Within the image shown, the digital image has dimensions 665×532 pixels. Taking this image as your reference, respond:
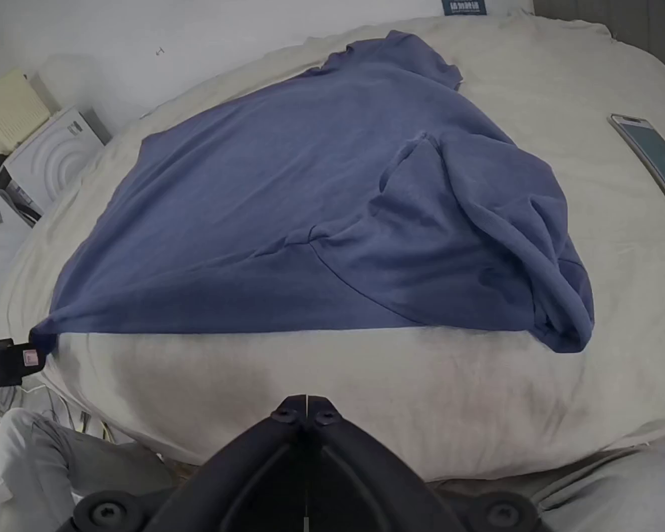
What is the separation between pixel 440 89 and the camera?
9.28 inches

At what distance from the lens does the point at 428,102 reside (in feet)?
0.78

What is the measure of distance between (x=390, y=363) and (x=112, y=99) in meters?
1.82

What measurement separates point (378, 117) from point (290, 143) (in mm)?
97

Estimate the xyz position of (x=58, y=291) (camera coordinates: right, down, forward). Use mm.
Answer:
(-389, 34, 278)

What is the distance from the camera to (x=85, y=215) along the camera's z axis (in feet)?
1.35

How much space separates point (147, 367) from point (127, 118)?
1670 mm

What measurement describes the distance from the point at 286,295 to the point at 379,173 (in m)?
0.12

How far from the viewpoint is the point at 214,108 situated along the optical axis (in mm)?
462

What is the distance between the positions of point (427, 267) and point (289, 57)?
76.9 centimetres

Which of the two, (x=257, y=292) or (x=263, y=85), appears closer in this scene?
(x=257, y=292)

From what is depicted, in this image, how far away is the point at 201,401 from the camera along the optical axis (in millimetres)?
164

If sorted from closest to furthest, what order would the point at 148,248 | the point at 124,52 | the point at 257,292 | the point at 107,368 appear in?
the point at 257,292
the point at 107,368
the point at 148,248
the point at 124,52

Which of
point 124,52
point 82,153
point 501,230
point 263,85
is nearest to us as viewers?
point 501,230

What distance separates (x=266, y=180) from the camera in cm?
26.1

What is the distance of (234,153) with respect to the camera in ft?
1.06

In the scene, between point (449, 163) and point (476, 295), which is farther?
point (449, 163)

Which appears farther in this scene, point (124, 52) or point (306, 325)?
point (124, 52)

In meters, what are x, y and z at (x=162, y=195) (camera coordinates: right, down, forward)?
(-0.223, -0.096, 0.324)

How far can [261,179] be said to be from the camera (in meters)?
0.27

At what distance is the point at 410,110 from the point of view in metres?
0.24

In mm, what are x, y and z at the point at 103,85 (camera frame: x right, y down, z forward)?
(-1204, -999, 992)

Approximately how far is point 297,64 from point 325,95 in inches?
10.86
